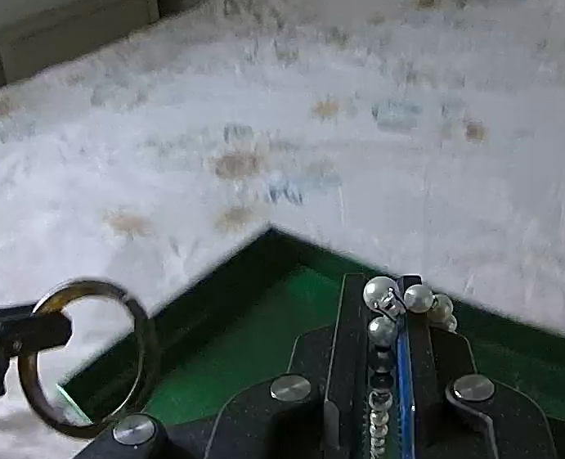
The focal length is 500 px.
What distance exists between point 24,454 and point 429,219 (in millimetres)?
396

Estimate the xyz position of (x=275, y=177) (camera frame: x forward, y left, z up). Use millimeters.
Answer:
(558, 8, 57)

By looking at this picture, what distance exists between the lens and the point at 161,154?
64.6cm

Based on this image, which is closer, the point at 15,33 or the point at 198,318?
the point at 198,318

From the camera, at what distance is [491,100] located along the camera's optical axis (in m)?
0.662

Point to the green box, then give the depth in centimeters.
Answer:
[542,353], 29.5 centimeters

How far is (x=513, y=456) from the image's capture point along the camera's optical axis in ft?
0.200

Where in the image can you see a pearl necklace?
(395, 303)

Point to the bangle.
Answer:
(145,336)

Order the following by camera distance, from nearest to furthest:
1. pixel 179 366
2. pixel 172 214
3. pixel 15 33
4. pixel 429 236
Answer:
pixel 179 366
pixel 429 236
pixel 172 214
pixel 15 33

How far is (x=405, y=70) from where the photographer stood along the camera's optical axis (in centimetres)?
80.9

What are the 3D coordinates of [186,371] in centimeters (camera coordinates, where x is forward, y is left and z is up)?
(34.9, 7.1, -10.2)

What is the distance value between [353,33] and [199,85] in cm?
40.9

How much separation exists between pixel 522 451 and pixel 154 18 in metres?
2.198

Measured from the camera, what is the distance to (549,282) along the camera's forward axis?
35.5 centimetres

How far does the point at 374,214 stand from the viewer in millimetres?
471

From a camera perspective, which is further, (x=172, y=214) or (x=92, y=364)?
(x=172, y=214)

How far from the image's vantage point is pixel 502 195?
1.521ft

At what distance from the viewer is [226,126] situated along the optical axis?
692mm

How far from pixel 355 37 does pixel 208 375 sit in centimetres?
88.4
